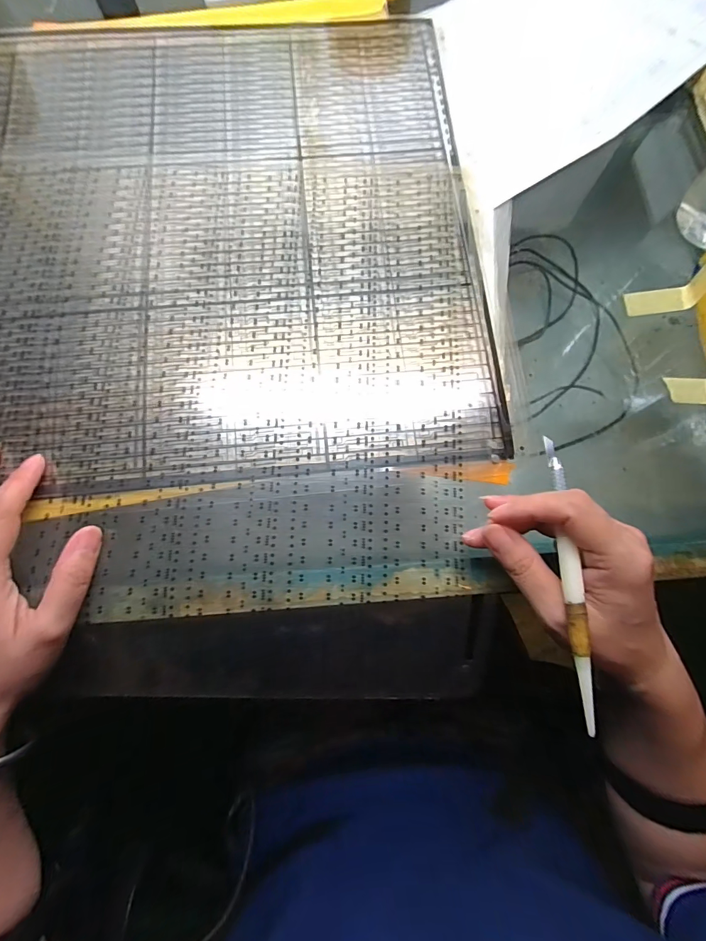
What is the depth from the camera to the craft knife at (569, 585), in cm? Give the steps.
Opposite edges: (553, 444), (593, 737)
Actual size across the line of sight ≈ 15.6 cm
Apparent size = √((593 − 553)² + (737 − 444)²) = 296 px
Focal length ≈ 400 px
Depth = focal length × actual size ÷ apparent size = 400 × 15.6 ÷ 296 = 21.1 cm
